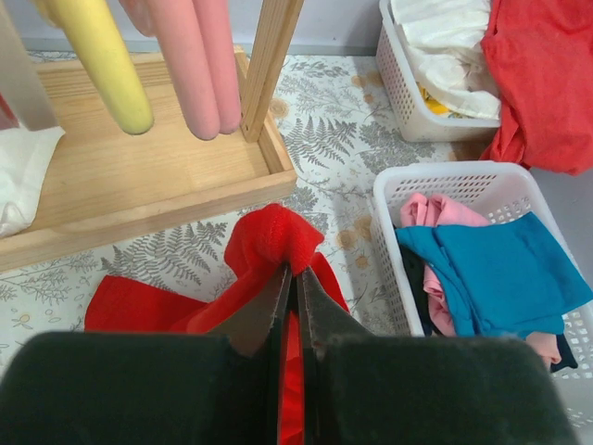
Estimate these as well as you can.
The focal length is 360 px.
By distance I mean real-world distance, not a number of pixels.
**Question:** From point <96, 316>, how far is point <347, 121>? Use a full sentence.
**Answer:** The 3D distance between point <96, 316> and point <347, 121> comes to 0.465 meters.

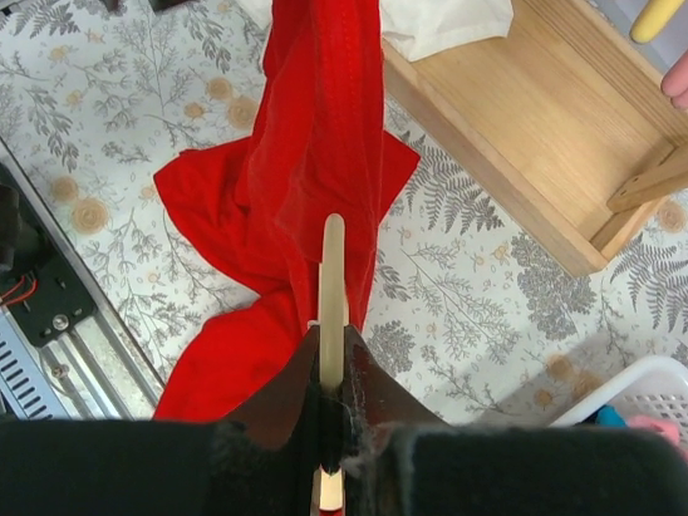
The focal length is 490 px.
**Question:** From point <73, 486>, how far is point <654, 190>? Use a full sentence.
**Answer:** The 3D distance between point <73, 486> and point <654, 190> comes to 0.596 meters.

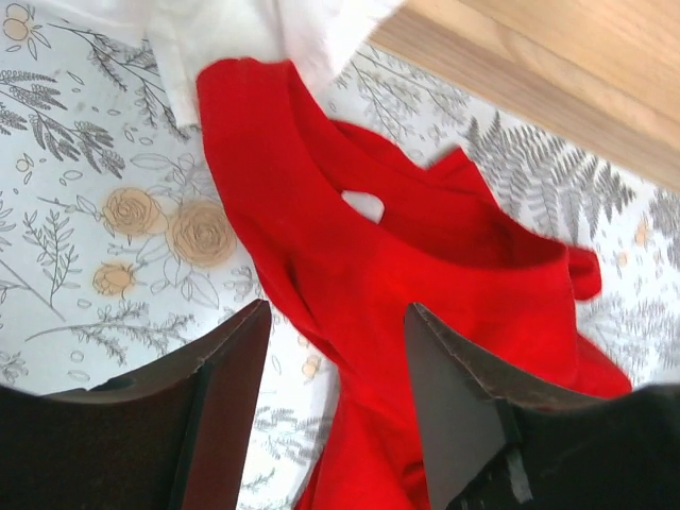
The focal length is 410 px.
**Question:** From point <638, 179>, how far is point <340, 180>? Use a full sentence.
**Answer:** The 3D distance between point <638, 179> and point <340, 180> comes to 0.249 meters.

